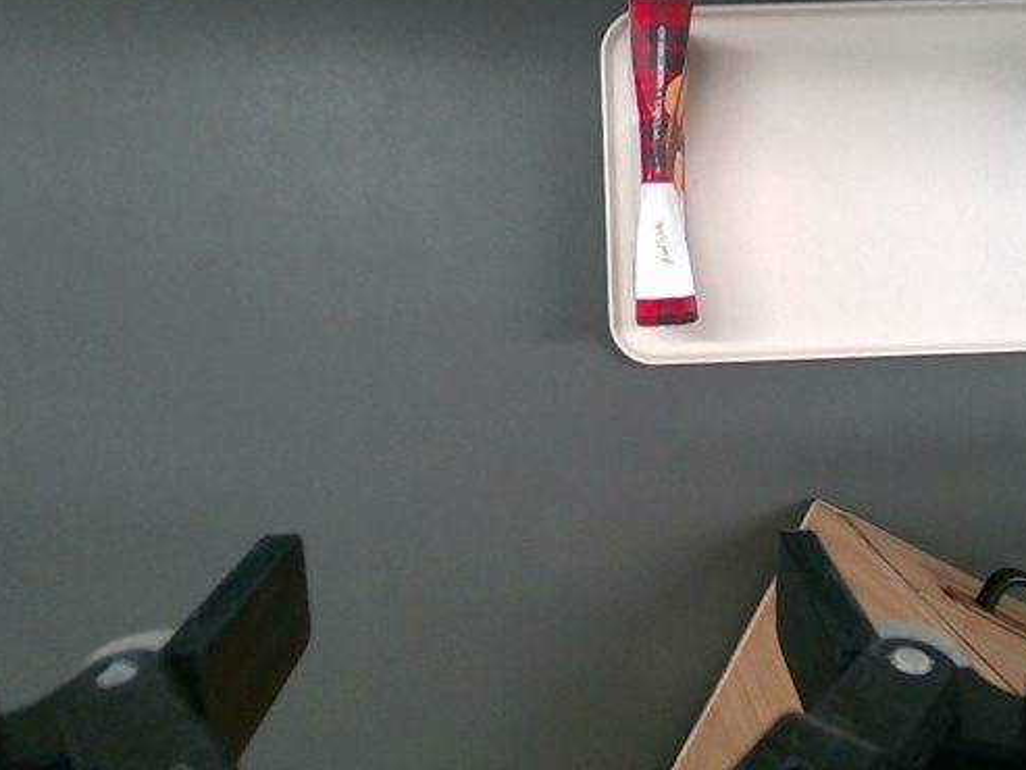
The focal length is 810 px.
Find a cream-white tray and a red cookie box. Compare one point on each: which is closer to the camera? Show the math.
Cream-white tray: pixel (902, 167), depth ≈ 60.5 cm
Red cookie box: pixel (662, 167), depth ≈ 50.1 cm
Depths: 50.1 < 60.5
Closer: red cookie box
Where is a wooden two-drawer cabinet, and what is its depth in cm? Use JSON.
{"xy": [895, 579], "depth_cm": 46.8}
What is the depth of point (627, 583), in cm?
62.4
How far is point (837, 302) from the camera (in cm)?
61.0
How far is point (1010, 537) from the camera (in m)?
0.622
